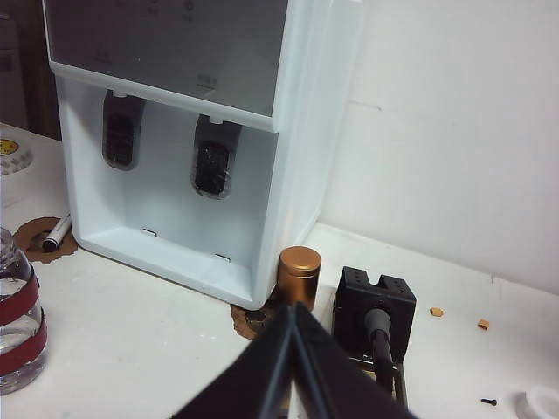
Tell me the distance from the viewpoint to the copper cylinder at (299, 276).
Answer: approximately 42.1 cm
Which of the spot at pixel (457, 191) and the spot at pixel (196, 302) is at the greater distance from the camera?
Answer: the spot at pixel (457, 191)
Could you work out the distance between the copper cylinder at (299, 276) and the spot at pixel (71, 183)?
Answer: approximately 27.5 cm
